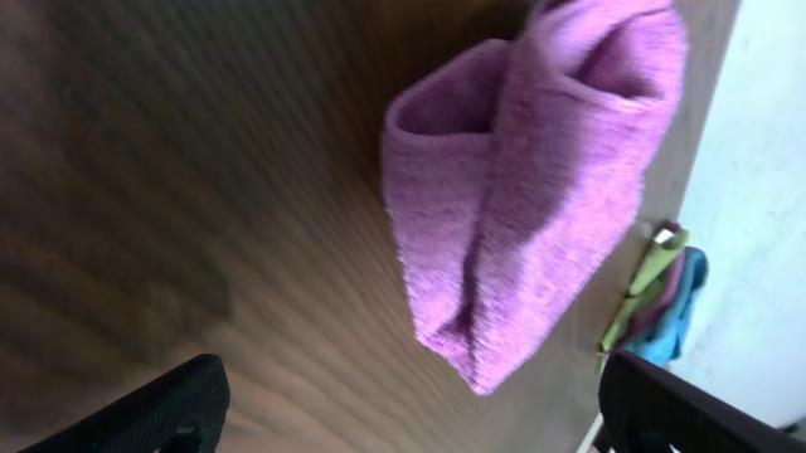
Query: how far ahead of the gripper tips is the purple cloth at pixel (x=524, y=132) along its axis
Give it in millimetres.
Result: 36 mm
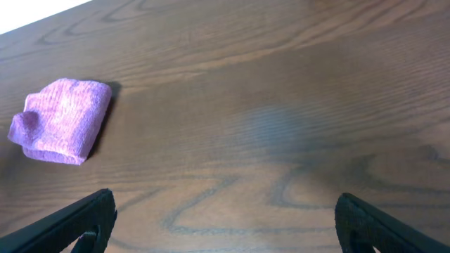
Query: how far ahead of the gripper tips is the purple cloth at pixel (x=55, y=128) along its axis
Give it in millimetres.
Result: 261 mm
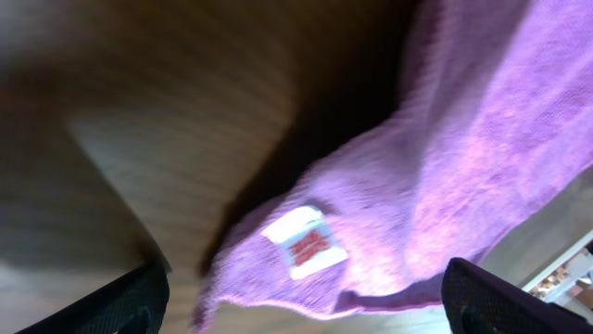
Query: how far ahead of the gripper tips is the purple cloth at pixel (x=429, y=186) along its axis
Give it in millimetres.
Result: 56 mm
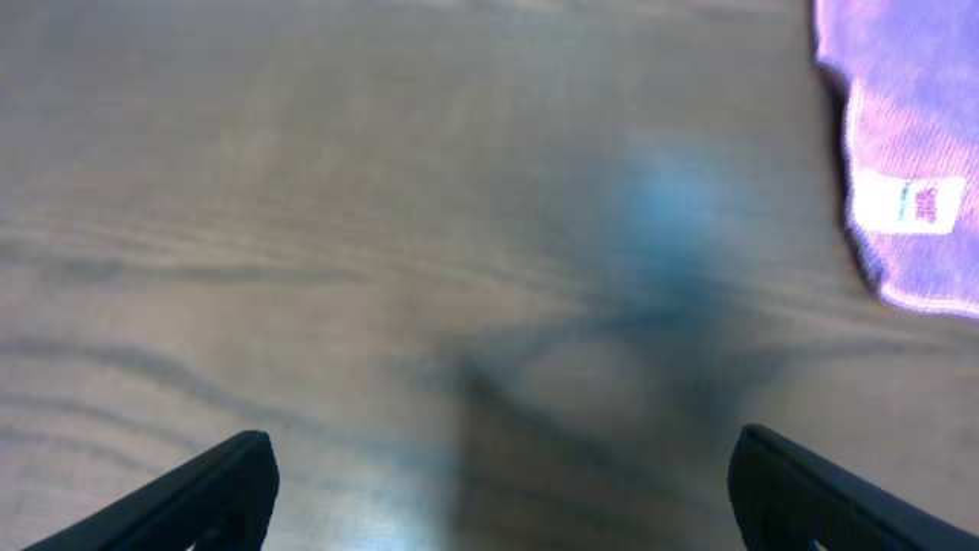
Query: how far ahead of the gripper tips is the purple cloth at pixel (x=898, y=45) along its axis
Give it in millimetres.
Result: 207 mm
